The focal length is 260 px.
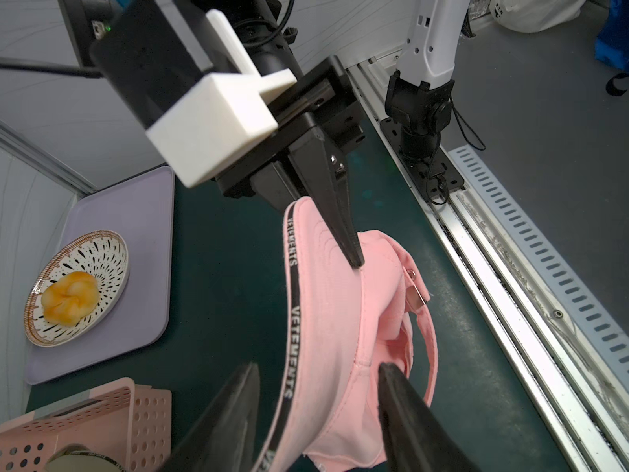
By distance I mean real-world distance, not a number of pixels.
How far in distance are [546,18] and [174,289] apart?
2.920 feet

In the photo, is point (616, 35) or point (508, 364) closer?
point (508, 364)

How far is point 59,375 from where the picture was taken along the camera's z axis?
17.67 inches

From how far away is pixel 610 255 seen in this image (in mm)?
345

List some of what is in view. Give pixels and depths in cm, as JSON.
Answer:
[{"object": "strap buckle", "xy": [415, 292], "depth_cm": 25.7}]

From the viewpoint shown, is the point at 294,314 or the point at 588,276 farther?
the point at 588,276

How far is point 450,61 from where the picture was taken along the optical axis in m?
0.334

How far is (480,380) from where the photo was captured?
32.4 cm

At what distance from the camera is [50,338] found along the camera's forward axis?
460mm

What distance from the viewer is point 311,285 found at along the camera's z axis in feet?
0.337

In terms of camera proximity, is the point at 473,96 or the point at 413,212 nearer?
the point at 413,212

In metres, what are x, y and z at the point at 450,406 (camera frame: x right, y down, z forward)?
(0.163, 0.191, 0.320)

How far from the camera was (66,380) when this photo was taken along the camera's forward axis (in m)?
0.452

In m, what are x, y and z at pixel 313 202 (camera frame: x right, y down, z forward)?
(-0.001, -0.018, 0.148)

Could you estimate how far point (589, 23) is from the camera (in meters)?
0.524

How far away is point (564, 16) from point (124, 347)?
102.5 centimetres

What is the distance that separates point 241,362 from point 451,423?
28.2 cm
